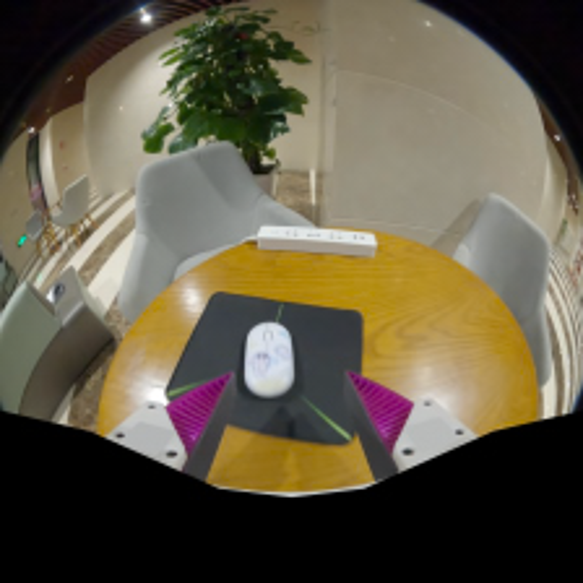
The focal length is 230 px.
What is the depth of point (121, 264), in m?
1.680
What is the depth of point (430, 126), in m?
0.550
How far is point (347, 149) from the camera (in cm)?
68.9
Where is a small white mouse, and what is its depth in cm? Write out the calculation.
Pixel: (269, 350)
Opposite edges: (245, 360), (292, 360)
Size in the image = 292 − 245 = 47 px
Actual size ≈ 5.6 cm
Distance from the camera = focal length × actual size / size in the image = 230 × 5.6 / 47 = 27.4 cm
